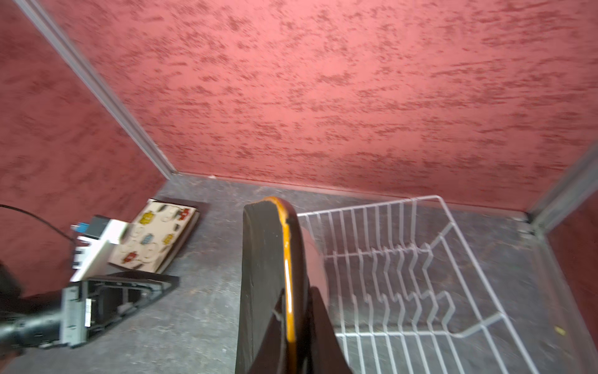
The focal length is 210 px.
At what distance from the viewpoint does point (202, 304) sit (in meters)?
0.509

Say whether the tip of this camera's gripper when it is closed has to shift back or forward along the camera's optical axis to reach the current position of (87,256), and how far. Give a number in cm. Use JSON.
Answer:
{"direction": "forward", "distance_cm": 19.2}

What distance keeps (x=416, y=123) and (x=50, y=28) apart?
37.17 inches

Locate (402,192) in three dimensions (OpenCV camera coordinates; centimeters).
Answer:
(29.9, 2.7, 58.5)

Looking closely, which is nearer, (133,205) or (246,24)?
(246,24)

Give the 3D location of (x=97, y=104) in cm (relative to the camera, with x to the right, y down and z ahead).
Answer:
(-63.9, -23.4, 67.7)

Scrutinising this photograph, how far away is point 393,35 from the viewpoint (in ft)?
1.126

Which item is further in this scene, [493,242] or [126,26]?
[126,26]

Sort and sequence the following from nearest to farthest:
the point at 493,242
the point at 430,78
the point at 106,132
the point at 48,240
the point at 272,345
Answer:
the point at 272,345, the point at 430,78, the point at 493,242, the point at 48,240, the point at 106,132

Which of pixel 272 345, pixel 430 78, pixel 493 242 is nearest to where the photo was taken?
pixel 272 345

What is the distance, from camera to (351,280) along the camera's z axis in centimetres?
47.1

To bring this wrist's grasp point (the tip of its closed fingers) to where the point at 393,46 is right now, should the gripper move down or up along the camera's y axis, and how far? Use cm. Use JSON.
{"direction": "up", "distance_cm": 26.3}

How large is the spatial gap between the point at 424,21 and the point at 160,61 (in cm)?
57.8

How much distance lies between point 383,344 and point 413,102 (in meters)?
0.432

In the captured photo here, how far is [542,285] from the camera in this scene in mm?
396

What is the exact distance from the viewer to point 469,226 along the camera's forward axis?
49.4 cm

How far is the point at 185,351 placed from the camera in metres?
0.452

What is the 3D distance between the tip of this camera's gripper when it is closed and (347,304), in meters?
0.415

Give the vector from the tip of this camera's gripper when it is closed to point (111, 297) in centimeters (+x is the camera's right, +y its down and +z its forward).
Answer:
(-23.2, 8.7, 17.2)

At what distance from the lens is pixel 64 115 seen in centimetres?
60.8

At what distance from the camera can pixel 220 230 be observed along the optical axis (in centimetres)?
64.3

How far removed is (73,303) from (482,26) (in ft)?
2.098

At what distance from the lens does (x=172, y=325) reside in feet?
1.613

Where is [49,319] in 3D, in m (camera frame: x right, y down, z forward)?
(-0.295, 0.154, 0.252)

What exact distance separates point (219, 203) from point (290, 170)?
0.269 meters

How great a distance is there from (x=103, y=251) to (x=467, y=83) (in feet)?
2.047
